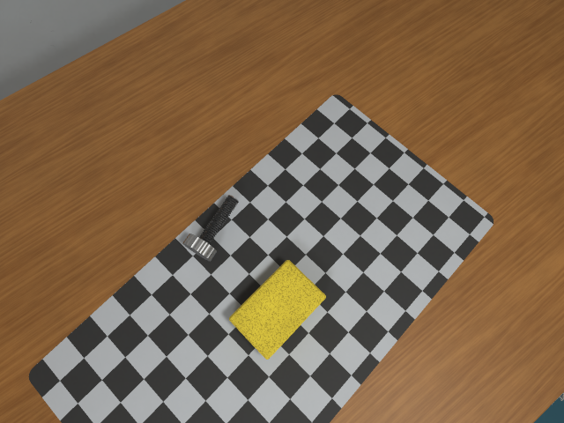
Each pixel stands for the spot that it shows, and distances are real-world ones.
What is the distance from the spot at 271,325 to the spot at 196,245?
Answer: 0.122 metres.
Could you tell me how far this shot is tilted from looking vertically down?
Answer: 19°.
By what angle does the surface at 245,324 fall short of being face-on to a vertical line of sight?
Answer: 0°.
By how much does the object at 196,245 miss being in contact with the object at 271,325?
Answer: 0.063 metres.
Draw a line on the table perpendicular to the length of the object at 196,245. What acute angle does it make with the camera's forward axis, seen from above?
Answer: 59°.
